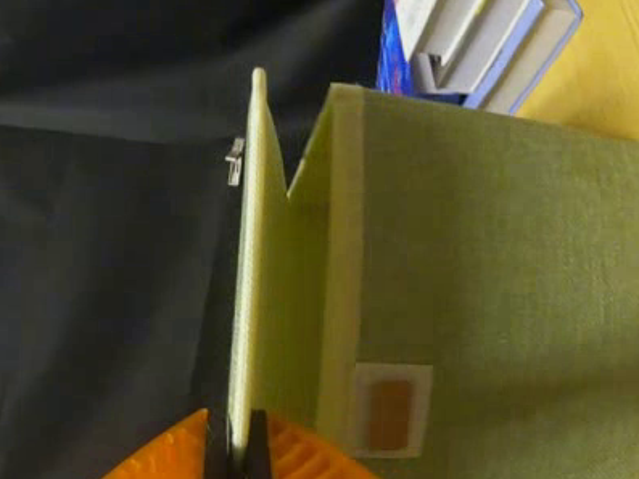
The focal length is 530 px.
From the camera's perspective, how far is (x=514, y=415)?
0.540ft

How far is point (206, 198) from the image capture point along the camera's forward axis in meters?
1.049

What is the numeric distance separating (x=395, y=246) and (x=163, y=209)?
0.931 m

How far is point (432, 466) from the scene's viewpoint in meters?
0.156

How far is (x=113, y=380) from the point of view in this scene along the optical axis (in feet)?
3.001

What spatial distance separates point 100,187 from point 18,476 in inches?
28.55

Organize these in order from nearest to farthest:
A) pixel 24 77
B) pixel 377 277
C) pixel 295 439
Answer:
pixel 295 439, pixel 377 277, pixel 24 77

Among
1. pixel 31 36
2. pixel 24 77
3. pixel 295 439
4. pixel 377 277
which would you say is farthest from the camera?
pixel 24 77

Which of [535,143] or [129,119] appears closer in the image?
[535,143]

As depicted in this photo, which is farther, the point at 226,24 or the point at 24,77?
the point at 24,77

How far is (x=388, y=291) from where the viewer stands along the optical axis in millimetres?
166

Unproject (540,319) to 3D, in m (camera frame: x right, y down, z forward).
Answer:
(0.078, 0.033, 0.174)

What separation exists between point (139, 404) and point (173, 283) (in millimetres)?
276

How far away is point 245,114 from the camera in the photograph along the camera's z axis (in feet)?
3.477

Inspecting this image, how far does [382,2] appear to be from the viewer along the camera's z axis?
2.550 feet

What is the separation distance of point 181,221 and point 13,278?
0.385 m

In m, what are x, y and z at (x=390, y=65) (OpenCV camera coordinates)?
(0.073, -0.193, 0.487)

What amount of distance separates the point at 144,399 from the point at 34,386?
0.745 feet

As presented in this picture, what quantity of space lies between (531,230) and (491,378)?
61 mm

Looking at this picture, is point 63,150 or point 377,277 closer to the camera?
point 377,277

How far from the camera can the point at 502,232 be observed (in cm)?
17.8

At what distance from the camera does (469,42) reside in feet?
1.007

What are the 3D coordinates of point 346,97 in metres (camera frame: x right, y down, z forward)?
(0.011, -0.056, 0.178)
